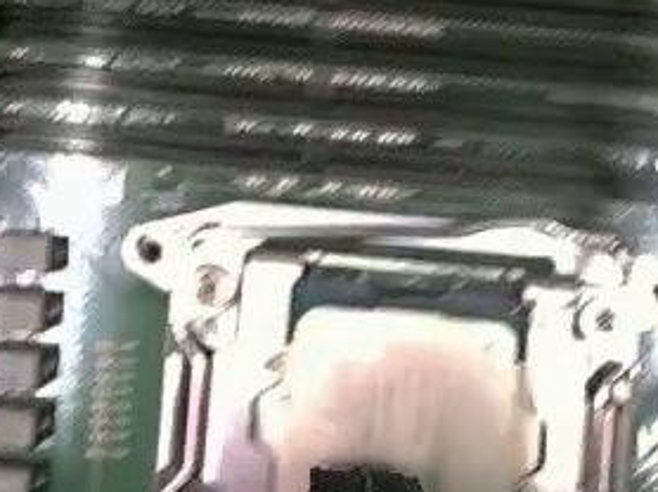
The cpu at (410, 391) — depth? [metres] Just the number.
0.168

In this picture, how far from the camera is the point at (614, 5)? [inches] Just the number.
6.7

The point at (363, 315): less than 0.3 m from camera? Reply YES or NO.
YES.

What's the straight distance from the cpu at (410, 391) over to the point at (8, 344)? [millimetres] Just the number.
74

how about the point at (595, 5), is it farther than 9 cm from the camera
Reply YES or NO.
YES.

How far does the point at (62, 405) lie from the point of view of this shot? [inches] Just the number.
6.9

